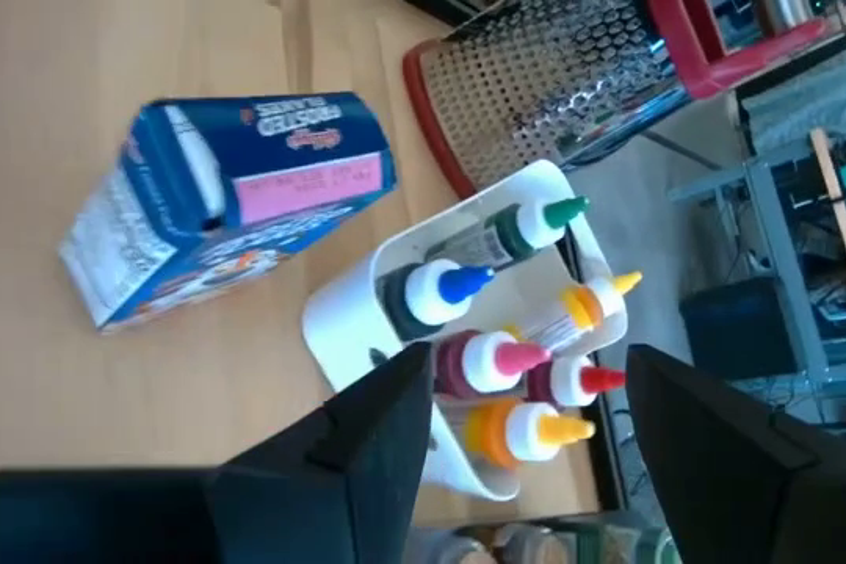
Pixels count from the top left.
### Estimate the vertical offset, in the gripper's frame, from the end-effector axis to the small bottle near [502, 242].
The up/down move of the end effector in its own frame that lines it up with the small bottle near [502, 242] is 2.9 centimeters down.

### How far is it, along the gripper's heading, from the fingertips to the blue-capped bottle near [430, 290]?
Estimated 10.6 centimeters.

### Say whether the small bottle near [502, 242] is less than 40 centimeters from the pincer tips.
yes

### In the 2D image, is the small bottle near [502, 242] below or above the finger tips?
In the 2D image, the small bottle near [502, 242] is above the finger tips.

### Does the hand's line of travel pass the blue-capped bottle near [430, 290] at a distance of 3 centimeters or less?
no

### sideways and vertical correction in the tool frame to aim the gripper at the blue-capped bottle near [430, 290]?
It's 3.5 centimeters to the left and 2.5 centimeters down in the gripper's frame.

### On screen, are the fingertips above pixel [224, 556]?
Yes.

